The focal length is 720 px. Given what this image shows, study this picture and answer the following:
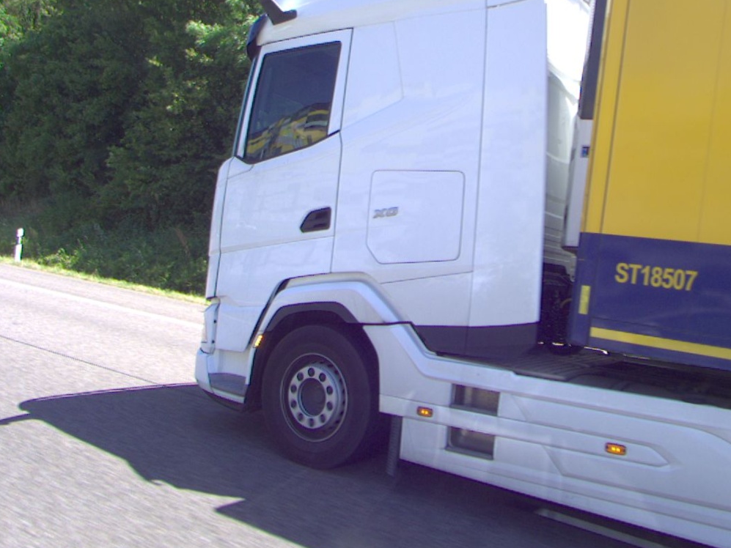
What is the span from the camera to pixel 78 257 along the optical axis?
2330cm

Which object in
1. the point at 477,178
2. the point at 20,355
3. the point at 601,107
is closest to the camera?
the point at 601,107

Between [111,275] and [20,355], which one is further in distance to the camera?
[111,275]

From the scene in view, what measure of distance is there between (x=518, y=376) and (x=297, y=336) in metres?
1.77

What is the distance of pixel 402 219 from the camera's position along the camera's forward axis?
15.6ft

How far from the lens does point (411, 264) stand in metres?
4.72

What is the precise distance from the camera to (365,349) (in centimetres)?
485

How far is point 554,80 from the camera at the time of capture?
165 inches

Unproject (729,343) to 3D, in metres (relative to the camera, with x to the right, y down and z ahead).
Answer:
(1.84, 0.34, 3.51)

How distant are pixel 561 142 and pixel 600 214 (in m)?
0.47

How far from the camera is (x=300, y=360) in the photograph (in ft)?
17.0

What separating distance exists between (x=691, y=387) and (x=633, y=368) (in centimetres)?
84

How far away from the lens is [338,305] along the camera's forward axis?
506cm

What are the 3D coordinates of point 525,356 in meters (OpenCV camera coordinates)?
(0.95, 0.47, 4.22)

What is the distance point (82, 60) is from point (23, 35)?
33.7 ft

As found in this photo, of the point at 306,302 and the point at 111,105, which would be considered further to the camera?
the point at 111,105

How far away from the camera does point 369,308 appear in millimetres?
4914

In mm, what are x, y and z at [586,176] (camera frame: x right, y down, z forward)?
(1279, -539, 4059)

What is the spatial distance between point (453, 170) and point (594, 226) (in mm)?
975

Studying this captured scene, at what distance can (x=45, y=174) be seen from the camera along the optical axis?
29613mm

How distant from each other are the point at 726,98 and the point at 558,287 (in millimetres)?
1358

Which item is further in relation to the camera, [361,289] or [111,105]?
[111,105]

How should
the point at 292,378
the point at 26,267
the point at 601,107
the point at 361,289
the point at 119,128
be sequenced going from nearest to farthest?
the point at 601,107 < the point at 361,289 < the point at 292,378 < the point at 26,267 < the point at 119,128
